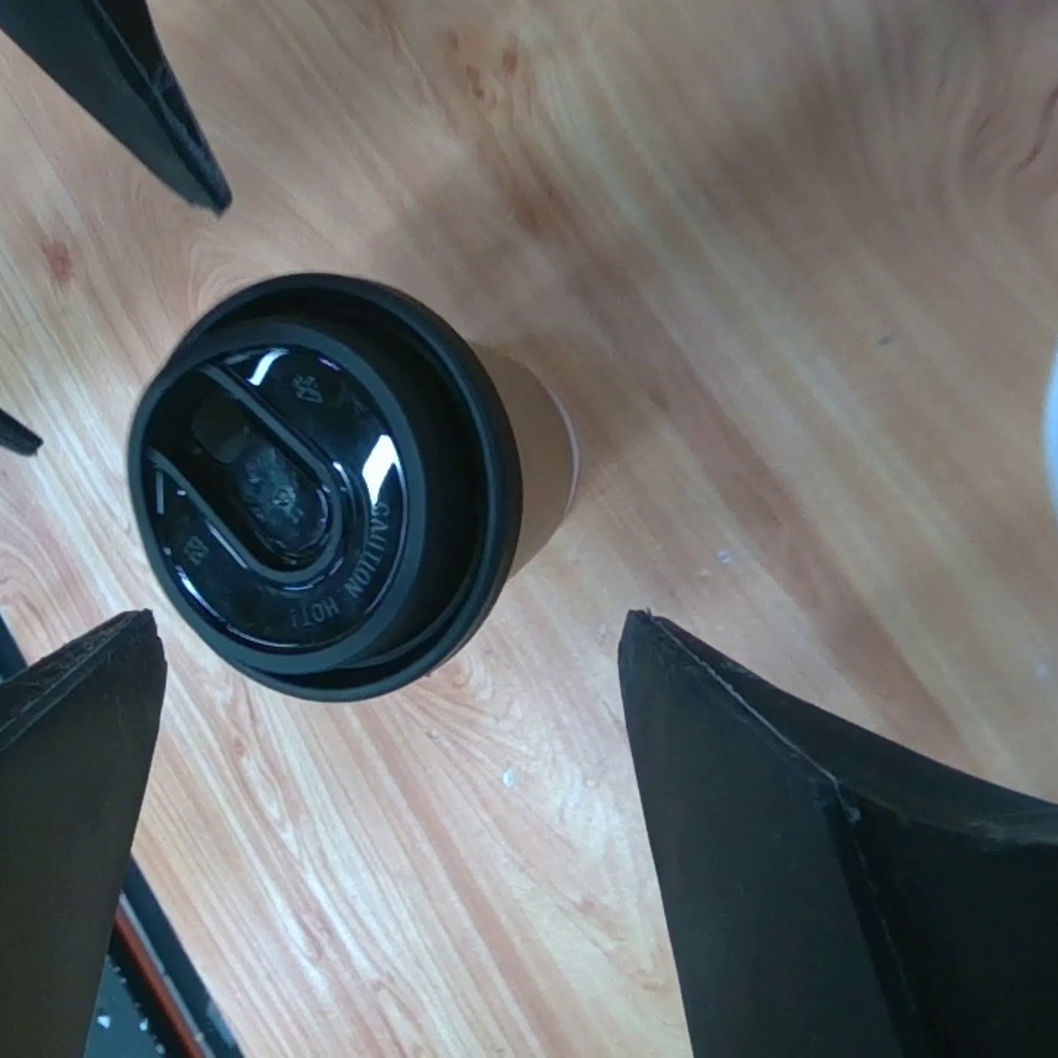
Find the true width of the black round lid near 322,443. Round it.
Approximately 3 in

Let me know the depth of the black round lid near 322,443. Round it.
Approximately 7 in

